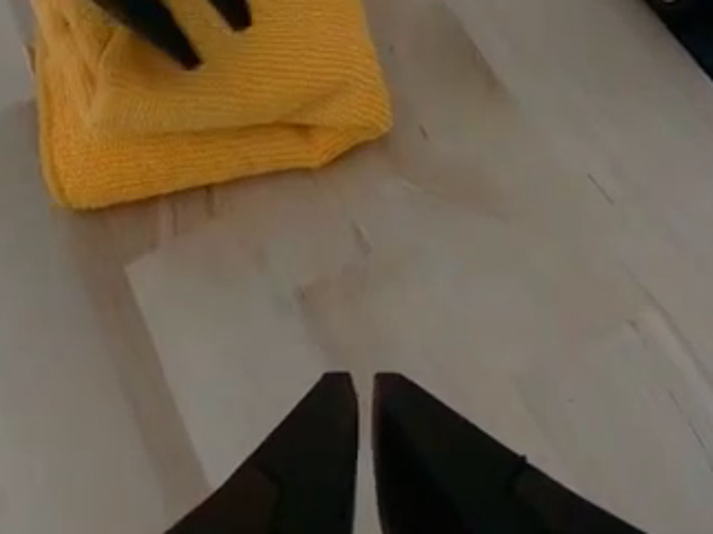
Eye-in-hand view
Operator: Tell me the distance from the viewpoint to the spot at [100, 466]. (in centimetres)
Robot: about 21.6 cm
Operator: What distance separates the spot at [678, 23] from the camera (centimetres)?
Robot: about 25.5 cm
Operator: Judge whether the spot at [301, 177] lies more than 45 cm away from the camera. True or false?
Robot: false
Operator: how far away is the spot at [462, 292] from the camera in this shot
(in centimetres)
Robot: about 23.1 cm
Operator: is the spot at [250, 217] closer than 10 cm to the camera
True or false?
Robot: false
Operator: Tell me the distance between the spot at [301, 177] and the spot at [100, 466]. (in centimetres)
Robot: about 11.6 cm
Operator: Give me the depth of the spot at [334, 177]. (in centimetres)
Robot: about 24.8 cm
